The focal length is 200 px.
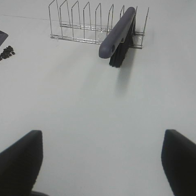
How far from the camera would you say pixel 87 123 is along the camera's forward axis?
0.439 metres

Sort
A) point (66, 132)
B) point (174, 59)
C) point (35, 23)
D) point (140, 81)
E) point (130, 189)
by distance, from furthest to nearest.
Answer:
point (35, 23) > point (174, 59) > point (140, 81) > point (66, 132) > point (130, 189)

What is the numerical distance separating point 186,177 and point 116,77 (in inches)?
18.04

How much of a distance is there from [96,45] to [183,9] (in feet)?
1.500

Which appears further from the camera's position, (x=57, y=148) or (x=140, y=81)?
(x=140, y=81)

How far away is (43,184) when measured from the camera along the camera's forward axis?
1.164 ft

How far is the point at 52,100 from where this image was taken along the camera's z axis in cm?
48.2

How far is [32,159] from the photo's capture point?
0.340 feet

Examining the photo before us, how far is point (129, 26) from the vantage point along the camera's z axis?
0.553 m

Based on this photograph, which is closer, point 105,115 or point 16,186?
point 16,186

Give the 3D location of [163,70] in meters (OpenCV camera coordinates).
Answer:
(0.182, -0.076, 0.565)

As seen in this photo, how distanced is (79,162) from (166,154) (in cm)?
28.9

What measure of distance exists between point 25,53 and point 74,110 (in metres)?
0.270

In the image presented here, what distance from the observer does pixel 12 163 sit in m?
0.084

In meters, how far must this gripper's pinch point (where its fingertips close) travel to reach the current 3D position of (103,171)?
0.269

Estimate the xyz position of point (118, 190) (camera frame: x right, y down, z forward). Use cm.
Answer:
(3.4, 15.4, 34.9)

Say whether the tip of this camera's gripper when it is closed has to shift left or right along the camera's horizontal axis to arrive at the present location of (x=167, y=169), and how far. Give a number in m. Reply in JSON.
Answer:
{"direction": "right", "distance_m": 0.035}

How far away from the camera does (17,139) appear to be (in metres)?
0.412

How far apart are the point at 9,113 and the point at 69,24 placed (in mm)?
421

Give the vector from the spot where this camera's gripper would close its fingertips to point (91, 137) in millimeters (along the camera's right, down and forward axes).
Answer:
(-16, 52, 295)

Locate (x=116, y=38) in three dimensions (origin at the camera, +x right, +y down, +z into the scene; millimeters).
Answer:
(41, -126, 433)

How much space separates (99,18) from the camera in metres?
0.771

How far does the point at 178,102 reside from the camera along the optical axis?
0.484 meters

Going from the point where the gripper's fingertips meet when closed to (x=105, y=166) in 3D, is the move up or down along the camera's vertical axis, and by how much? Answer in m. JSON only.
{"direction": "down", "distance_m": 0.097}

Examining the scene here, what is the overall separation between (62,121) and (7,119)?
11.5cm

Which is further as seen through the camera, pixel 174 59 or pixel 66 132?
pixel 174 59

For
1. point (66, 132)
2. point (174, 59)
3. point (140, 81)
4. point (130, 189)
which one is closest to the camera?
point (130, 189)
